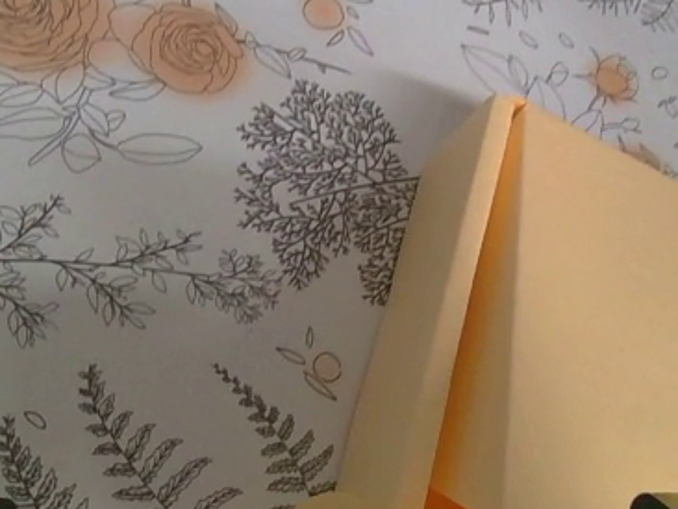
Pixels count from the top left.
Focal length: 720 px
Q: Need depth of the box @ (x=638, y=341) from the camera. Round it.
A: 16 centimeters
Q: What depth would a depth sensor at the camera report for the point at (x=249, y=171)? Round it.
A: 19 centimeters
Q: What's the distance from my viewpoint to the point at (x=673, y=195)? Round it.
A: 18 centimeters
Q: Between the point at (x=291, y=393) and the point at (x=610, y=465), which is at greater depth?
A: the point at (x=291, y=393)
